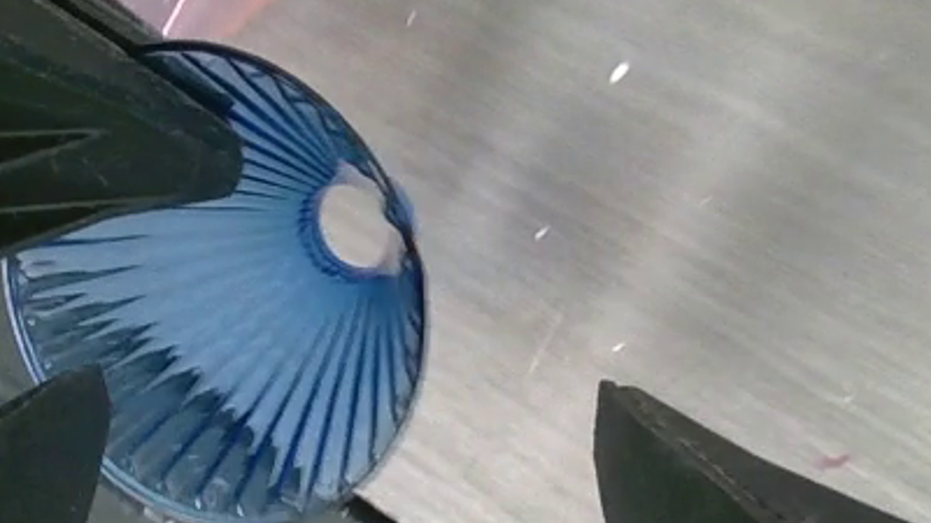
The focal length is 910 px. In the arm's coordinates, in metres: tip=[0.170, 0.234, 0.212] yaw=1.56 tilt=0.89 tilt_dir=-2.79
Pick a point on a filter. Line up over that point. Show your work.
Filter: at (252, 321)
Where the gripper would land: (574, 317)
Error right in the image ≈ -0.049 m
Error up in the image ≈ 0.007 m
Image right, in the arm's axes = (cos(yaw), sin(yaw)) = (cos(1.56), sin(1.56)) = (0.011, 1.000)
Image up, in the arm's axes = (-sin(yaw), cos(yaw)) = (-1.000, 0.011)
Move = error right × image right + error up × image up = -0.049 × (0.011, 1.000) + 0.007 × (-1.000, 0.011) = (-0.008, -0.049) m
Target = tip + move = (0.170, 0.234) + (-0.008, -0.049) = (0.162, 0.185) m
Distance to move = √((-0.008)² + (-0.049)²) = 0.050 m
Lined up before moving (within 0.02 m)? 0.050 ≥ 0.02, so no
